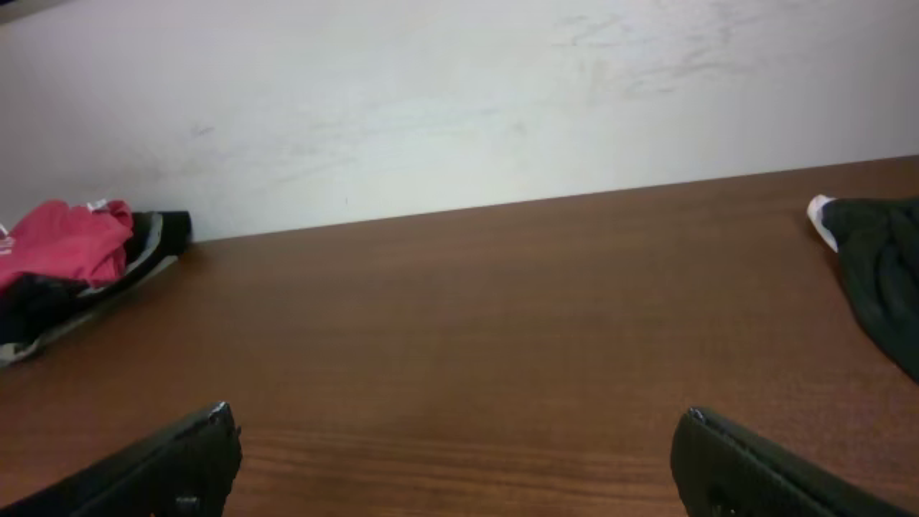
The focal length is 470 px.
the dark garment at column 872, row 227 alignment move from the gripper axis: 34 cm right, then 6 cm down
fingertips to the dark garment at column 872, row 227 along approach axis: 28 cm
